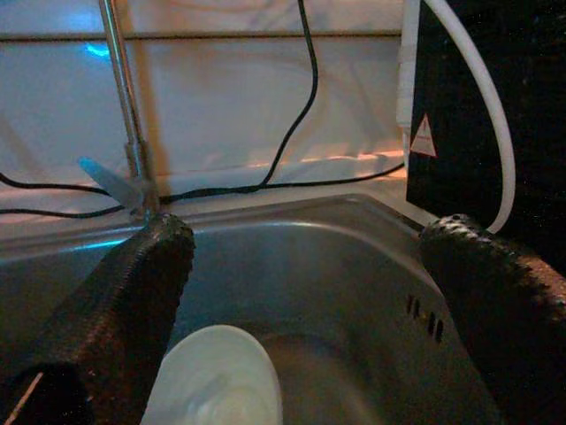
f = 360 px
whats closer to the camera the point at (153, 169) or the white plate near (217, 377) the white plate near (217, 377)
depth of the point at (321, 197) 0.450 meters
What's the depth to the point at (93, 89)? 0.390 meters
The point at (373, 53) — depth? 0.469 meters
Depth estimate for the point at (314, 404), please. 0.376 meters
does the camera sit more than 0.1 meters from the point at (555, 71) yes
How far into the scene is the point at (141, 61), counting from the camera? 0.397 meters
